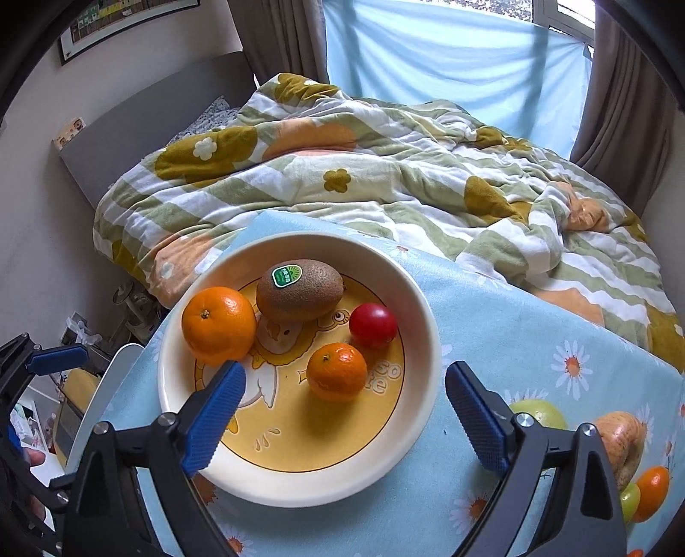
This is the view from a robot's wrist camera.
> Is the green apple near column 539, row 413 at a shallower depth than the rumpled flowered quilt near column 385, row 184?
Yes
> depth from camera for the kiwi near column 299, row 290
About 18 cm
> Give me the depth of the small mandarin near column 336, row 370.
About 15 cm
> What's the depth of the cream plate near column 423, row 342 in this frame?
About 16 cm
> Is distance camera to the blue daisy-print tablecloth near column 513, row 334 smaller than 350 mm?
Yes
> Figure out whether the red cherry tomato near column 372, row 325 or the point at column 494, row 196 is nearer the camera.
The red cherry tomato near column 372, row 325
